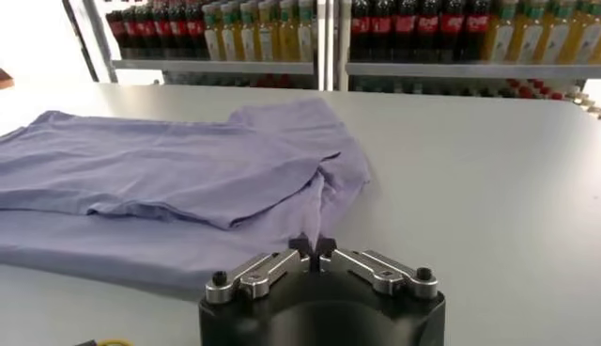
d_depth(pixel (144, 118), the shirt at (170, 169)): 17.0 cm
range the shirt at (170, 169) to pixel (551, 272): 38.8 cm
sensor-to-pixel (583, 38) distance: 88.2 cm
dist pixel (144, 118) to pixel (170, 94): 12.4 cm
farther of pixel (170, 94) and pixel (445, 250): pixel (170, 94)
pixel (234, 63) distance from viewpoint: 116.4 cm
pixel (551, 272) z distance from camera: 24.3 cm
